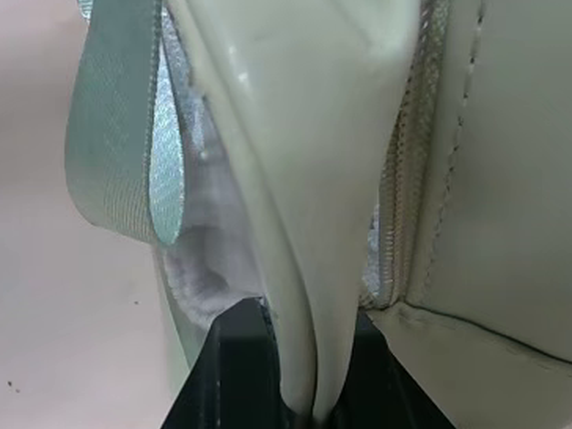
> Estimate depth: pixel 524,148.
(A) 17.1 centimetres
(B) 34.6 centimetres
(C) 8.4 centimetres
(C)
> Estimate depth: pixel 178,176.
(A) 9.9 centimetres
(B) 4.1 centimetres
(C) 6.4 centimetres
(A)
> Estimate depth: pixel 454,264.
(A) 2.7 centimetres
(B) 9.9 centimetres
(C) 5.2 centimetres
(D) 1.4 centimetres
(B)
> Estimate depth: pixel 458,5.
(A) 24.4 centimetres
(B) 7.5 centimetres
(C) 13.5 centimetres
(B)
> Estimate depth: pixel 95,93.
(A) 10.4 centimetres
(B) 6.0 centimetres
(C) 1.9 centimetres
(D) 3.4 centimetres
(A)
